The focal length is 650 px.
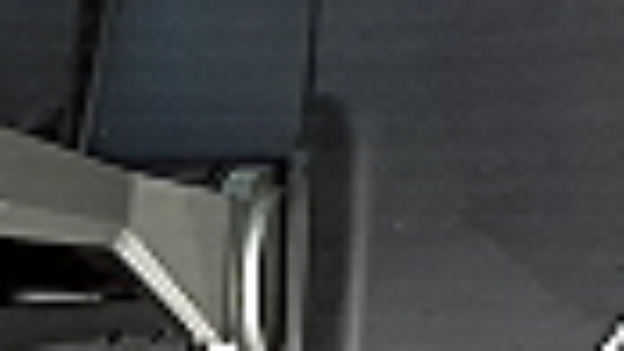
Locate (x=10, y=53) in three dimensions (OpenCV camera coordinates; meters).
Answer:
(-0.242, -0.098, 0.506)

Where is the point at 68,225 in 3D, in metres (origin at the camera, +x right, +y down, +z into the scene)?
(-0.085, 0.017, 0.217)

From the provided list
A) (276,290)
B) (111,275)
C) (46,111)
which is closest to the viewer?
(111,275)

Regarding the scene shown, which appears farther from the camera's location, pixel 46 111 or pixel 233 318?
pixel 46 111

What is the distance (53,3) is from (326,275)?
1.021 feet

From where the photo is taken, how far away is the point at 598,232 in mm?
384

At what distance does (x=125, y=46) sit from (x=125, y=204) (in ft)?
0.910

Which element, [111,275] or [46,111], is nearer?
[111,275]

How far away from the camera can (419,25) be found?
42.1 cm

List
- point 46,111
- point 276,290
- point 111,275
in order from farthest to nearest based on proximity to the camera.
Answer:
1. point 46,111
2. point 276,290
3. point 111,275

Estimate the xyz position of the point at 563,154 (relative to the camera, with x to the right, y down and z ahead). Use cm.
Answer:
(14.4, -1.1, 39.6)

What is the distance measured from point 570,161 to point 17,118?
1.286 feet

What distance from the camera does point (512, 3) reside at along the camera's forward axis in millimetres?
415

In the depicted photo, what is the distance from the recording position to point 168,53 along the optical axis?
0.484m

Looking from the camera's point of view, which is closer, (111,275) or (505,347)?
(111,275)

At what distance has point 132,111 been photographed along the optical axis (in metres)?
0.481

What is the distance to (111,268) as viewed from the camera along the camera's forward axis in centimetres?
26.3

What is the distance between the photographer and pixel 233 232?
1.098ft

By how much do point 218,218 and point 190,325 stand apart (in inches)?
2.28

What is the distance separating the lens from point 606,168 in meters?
0.390

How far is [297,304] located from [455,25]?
7.74 inches

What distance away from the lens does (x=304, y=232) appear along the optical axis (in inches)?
15.44
